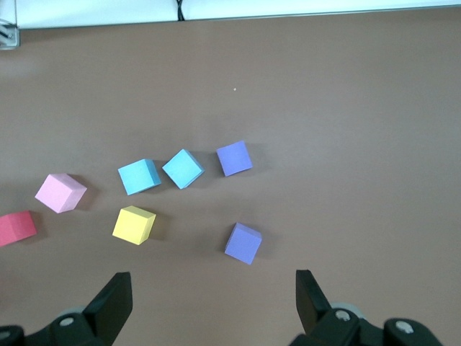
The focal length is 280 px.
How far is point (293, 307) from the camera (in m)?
0.64
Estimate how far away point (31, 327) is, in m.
0.66
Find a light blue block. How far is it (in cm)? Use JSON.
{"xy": [140, 176], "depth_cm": 59.1}
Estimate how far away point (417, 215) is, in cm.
62.1
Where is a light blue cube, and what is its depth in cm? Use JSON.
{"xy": [183, 169], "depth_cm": 58.5}
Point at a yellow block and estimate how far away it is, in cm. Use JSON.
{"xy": [135, 221], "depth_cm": 59.2}
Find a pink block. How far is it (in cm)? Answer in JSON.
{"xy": [60, 192], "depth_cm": 59.3}
